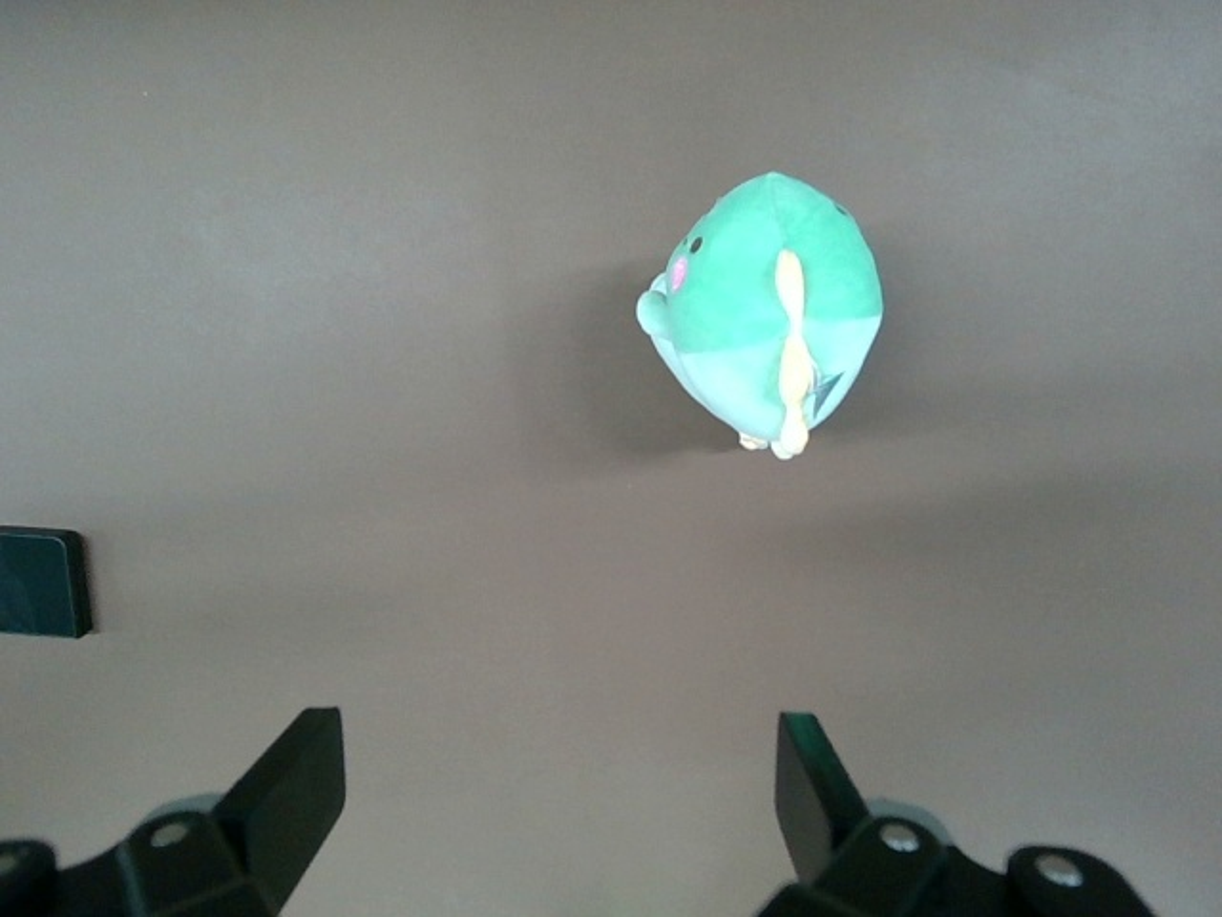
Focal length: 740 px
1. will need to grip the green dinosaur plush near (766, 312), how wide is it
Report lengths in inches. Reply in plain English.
The green dinosaur plush near (766, 312) has a width of 4.1 in.
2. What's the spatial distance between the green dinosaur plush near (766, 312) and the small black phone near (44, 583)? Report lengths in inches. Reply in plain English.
The distance of the green dinosaur plush near (766, 312) from the small black phone near (44, 583) is about 22.6 in.
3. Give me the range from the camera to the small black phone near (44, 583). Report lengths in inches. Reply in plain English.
The range from the camera to the small black phone near (44, 583) is 21.9 in.
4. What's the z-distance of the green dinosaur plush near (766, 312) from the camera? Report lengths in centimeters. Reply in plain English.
The z-distance from the camera to the green dinosaur plush near (766, 312) is 32.8 cm.
